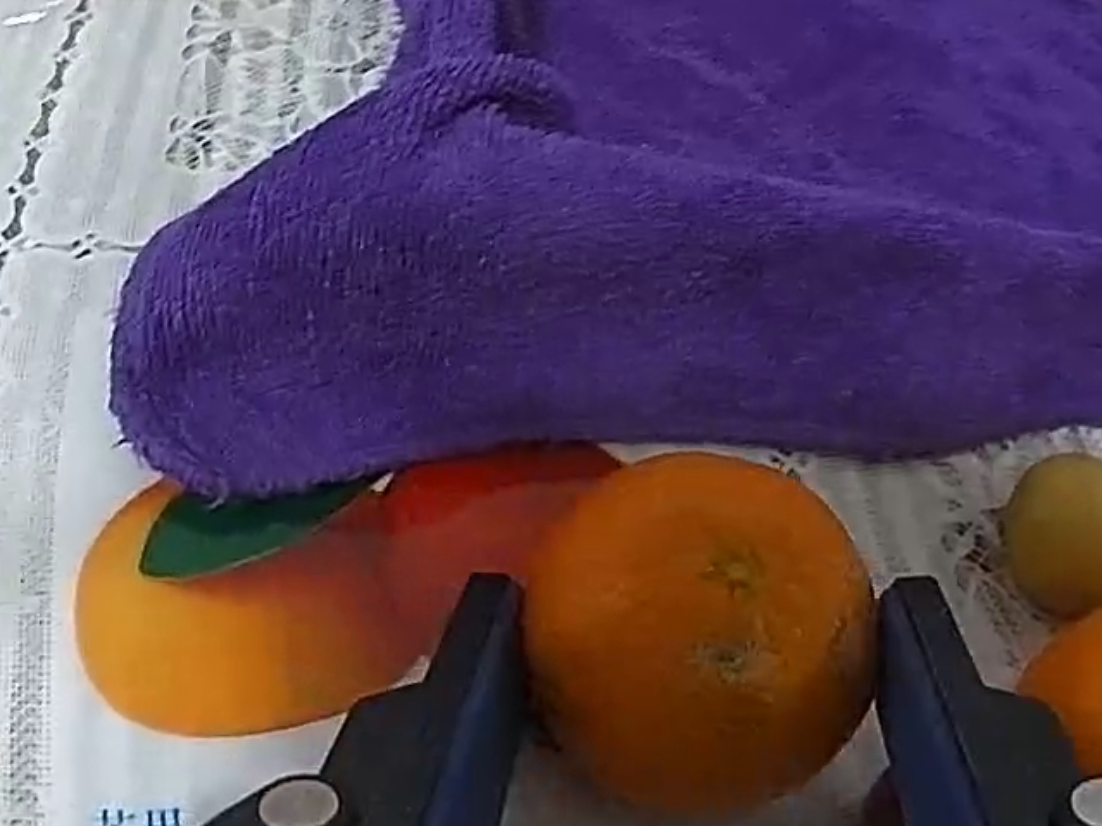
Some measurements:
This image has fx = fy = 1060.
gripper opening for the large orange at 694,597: 0.037 metres
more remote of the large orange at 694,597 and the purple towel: The purple towel
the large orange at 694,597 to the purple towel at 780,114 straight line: 0.143 metres
